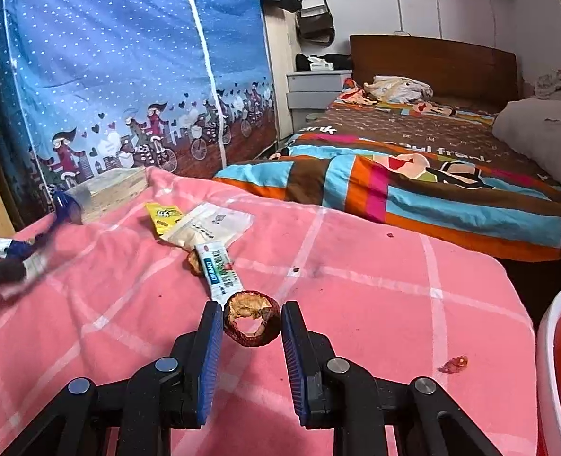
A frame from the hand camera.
Estimate, in the real 3D scene, the distance from the spot at (x=61, y=208) to the striped blanket at (x=416, y=193). In cm, please.
Answer:
57.5cm
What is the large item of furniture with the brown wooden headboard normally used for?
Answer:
It is normally used for sleeping or resting.
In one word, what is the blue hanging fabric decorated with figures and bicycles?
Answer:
Curtain
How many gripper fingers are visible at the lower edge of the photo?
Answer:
Two gripper fingers
